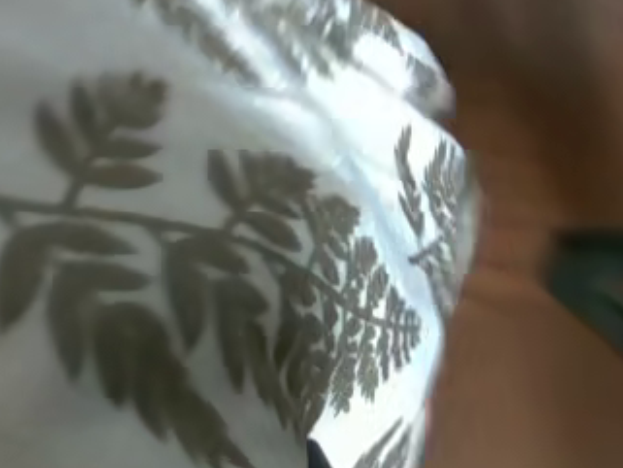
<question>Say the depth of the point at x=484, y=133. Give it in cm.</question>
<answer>37.7 centimetres</answer>
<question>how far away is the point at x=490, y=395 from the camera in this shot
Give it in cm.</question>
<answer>38.1 centimetres</answer>
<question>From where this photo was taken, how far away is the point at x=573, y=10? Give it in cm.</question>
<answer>44.3 centimetres</answer>
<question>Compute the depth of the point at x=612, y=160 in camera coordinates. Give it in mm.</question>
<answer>480 millimetres</answer>
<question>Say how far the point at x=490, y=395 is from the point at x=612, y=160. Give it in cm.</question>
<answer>21.0 centimetres</answer>
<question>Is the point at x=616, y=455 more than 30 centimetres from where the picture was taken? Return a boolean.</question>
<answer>true</answer>
